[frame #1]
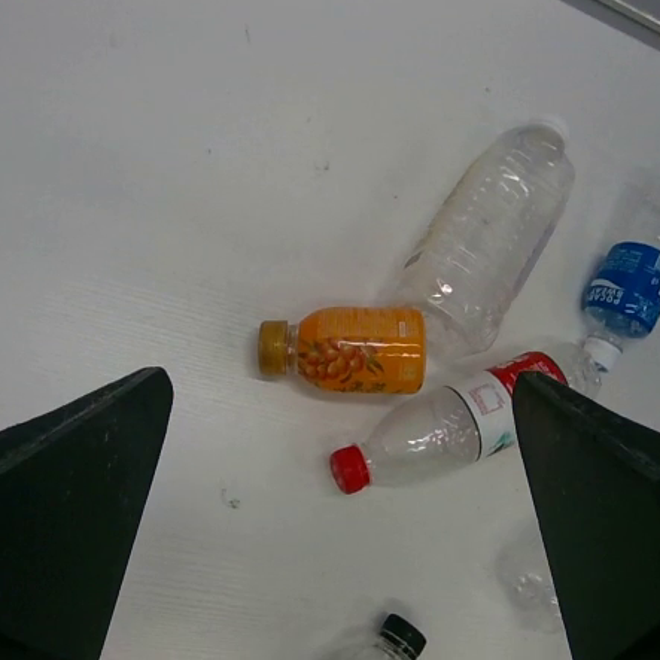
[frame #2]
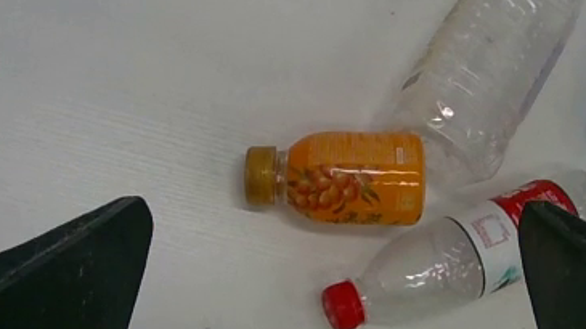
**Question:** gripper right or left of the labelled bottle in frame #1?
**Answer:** left

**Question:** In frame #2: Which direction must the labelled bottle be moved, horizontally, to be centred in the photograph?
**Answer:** left

